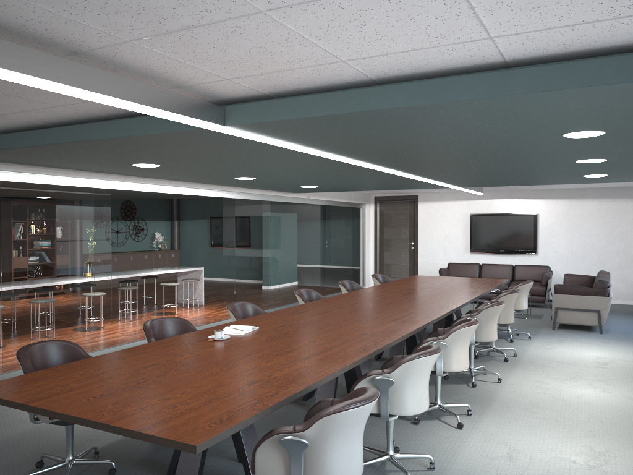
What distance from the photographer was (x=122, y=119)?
3527mm

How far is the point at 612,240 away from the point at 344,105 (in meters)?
9.34

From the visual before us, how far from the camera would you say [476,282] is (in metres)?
7.36

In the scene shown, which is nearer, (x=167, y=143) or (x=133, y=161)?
(x=167, y=143)

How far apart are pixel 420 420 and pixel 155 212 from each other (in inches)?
475

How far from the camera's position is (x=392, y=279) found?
12461mm

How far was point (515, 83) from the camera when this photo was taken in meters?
2.40

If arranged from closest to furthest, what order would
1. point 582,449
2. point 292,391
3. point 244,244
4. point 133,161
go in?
1. point 292,391
2. point 582,449
3. point 133,161
4. point 244,244

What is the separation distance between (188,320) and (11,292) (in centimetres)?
359

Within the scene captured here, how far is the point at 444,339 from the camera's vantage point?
3.94 meters

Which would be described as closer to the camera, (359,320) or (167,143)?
(167,143)

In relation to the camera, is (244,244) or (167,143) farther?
(244,244)

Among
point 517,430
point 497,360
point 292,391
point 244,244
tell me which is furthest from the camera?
point 244,244

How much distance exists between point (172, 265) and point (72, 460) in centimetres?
1188

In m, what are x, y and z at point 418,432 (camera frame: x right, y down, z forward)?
(0.72, 1.38, 3.88)

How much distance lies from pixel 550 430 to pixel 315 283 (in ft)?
22.3

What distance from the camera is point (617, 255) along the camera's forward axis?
33.8 ft

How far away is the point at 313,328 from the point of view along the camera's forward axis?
4.03m

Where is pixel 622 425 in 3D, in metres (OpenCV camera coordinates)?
(2.24, 1.38, 4.01)

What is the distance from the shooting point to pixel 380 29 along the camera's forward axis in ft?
6.71

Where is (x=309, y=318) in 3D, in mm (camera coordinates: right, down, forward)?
(-58, 661, 4490)

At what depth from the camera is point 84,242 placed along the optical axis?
19.2 feet

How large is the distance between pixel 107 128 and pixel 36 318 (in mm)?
2709
